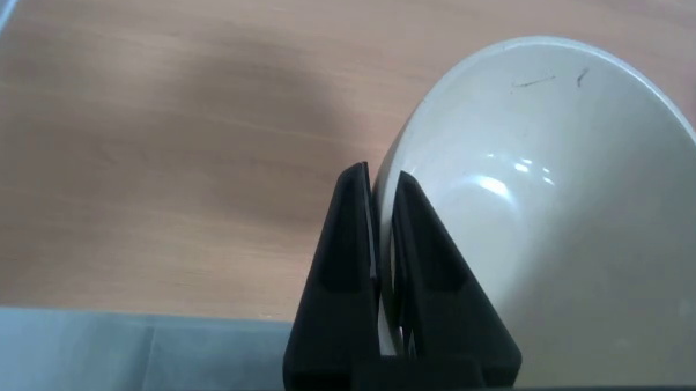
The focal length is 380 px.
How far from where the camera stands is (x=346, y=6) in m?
0.372

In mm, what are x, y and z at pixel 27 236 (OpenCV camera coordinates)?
(-222, 28, 258)

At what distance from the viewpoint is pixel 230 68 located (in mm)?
330

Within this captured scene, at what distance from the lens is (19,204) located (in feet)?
0.860

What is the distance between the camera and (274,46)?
1.136 ft

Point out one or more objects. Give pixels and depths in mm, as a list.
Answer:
- large cream bowl (560, 215): 175 mm

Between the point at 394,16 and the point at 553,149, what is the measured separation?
10.73 inches

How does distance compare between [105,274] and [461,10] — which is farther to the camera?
[461,10]

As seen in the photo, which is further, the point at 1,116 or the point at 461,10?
the point at 461,10

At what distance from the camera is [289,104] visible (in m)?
0.337

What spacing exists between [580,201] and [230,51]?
0.974 ft

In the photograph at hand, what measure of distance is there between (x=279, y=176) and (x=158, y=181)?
0.301 feet

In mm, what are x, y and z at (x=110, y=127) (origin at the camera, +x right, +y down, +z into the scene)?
(-184, -52, 290)

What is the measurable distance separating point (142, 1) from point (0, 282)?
243 millimetres

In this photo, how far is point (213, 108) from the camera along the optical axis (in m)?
0.317

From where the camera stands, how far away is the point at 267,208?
305 mm

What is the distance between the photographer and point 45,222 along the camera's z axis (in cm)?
26.3
